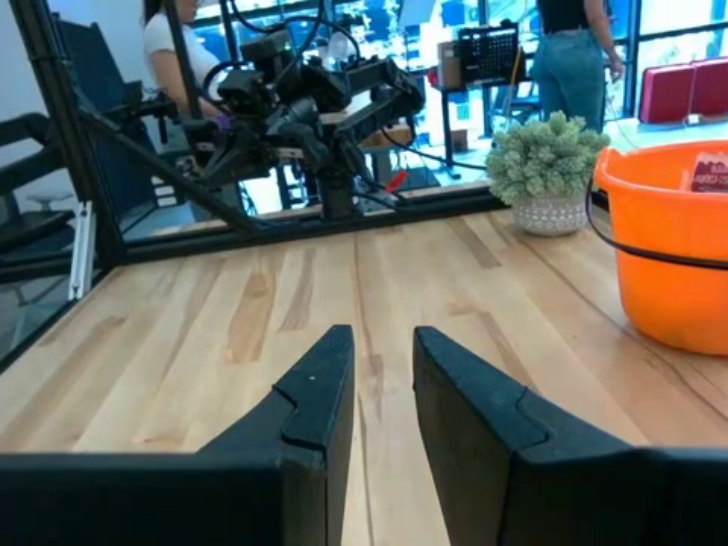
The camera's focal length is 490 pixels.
viewer distance to point (551, 257) (mm)	573
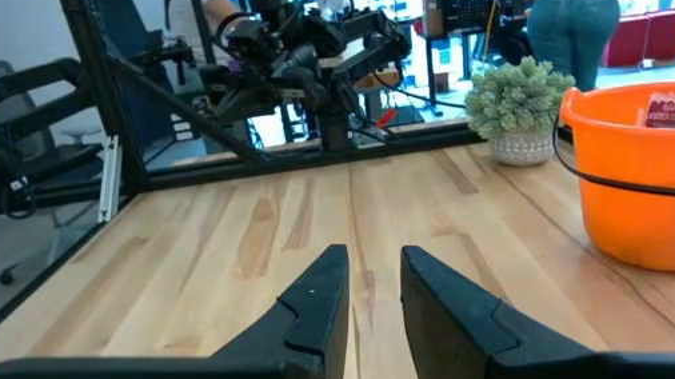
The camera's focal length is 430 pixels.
viewer distance to point (498, 320) (mm)	68
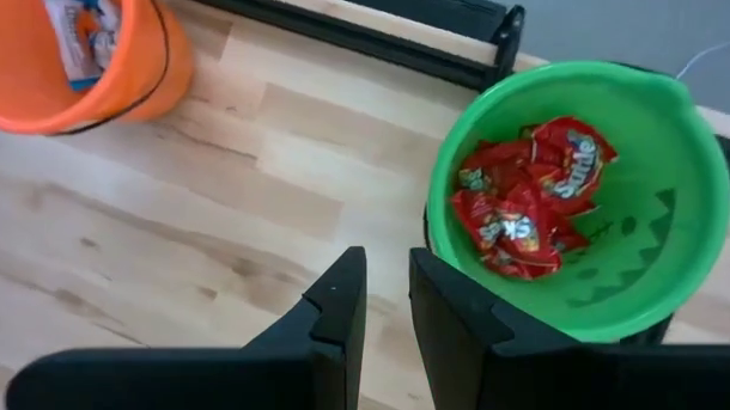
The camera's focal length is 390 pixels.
viewer distance to point (236, 325) (mm)	401
